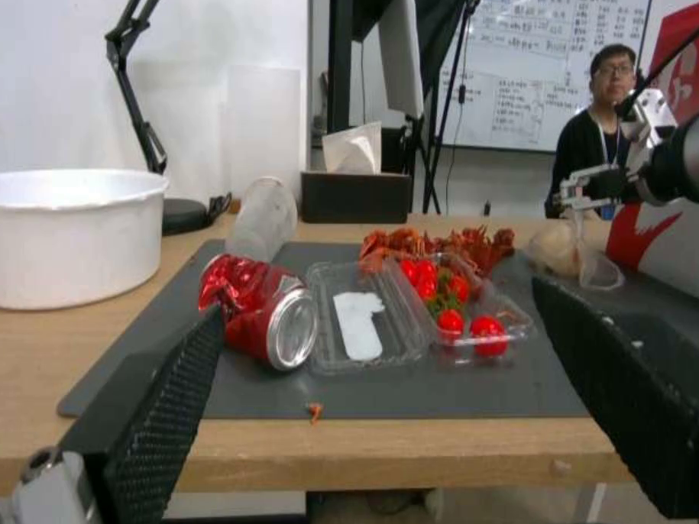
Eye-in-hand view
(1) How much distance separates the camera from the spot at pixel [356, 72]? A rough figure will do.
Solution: 266 cm, roughly.
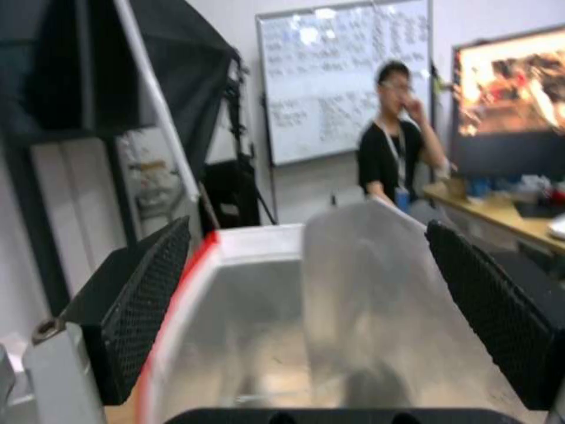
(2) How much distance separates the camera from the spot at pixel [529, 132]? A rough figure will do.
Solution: 100 cm, roughly.
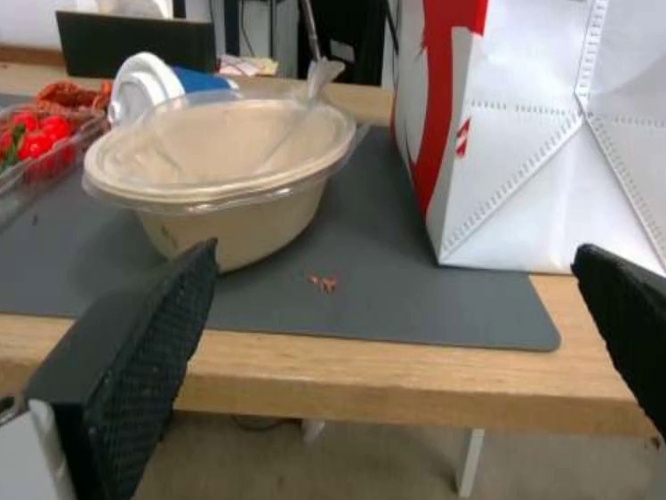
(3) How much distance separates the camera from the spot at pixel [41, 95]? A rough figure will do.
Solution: 54 cm, roughly.
